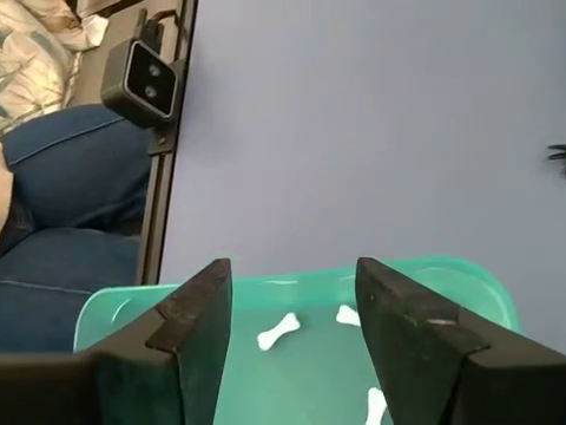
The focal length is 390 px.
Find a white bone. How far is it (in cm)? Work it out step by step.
Position in the image: (289, 324)
Edges: (258, 345), (296, 319)
Span in the image = √((296 - 258)² + (345 - 319)²) = 46 px
Physical span ≈ 2.6 cm
Depth = focal length × physical span / span in the image = 390 × 2.6 / 46 = 22.0 cm
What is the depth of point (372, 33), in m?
0.238
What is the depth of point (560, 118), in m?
0.176
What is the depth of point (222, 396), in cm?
21.6
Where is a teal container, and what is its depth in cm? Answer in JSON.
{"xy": [302, 383], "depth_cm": 19.8}
